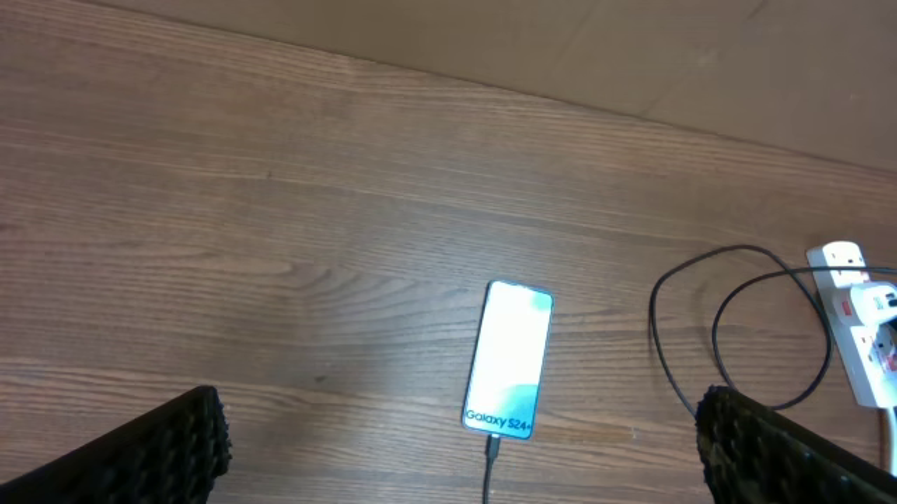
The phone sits 41 centimeters from the gripper's fingertips.
